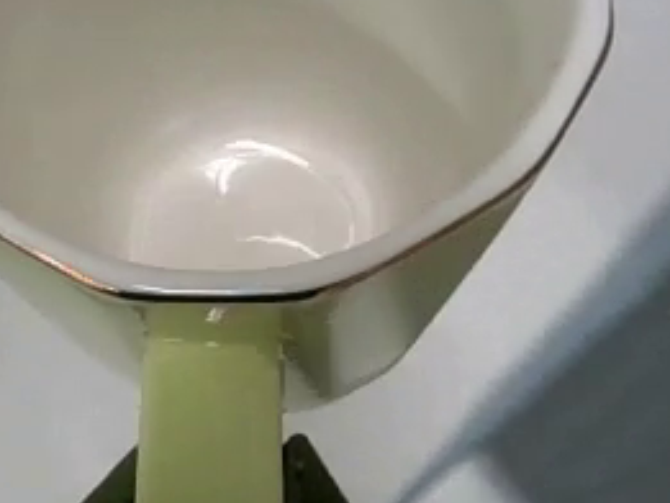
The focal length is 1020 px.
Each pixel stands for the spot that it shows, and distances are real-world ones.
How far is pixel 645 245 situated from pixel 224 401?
0.948ft

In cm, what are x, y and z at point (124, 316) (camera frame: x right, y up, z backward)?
(-2.5, -0.8, -11.8)

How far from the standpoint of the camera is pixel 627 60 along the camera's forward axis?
40.8 cm

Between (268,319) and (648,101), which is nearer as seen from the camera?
(268,319)

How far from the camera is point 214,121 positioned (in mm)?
186

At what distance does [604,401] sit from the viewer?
0.360 m

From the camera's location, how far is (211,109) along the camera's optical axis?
7.24 inches

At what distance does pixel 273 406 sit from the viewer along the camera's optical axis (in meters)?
0.116

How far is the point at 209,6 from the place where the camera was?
16.7 cm

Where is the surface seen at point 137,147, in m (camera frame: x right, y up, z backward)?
(-0.035, 0.018, -0.178)

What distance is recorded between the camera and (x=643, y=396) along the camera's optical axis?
1.162 ft

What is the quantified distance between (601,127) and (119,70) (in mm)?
274

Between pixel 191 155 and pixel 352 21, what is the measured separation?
0.131ft

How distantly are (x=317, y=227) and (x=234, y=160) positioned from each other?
0.020 metres

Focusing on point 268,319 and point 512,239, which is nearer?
point 268,319

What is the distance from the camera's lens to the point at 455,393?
0.386 meters

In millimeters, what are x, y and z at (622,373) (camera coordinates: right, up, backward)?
(100, -43, -361)

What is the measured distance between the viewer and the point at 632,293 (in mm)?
371

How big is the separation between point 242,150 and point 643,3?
10.85 inches

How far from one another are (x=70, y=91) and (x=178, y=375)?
0.203ft
